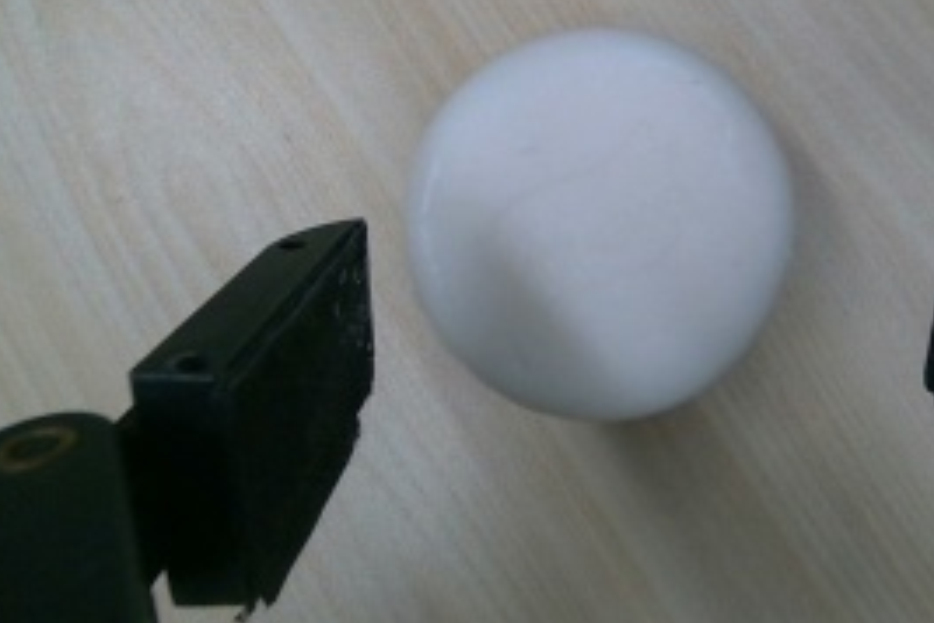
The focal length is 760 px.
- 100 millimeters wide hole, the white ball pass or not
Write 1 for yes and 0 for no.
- 1
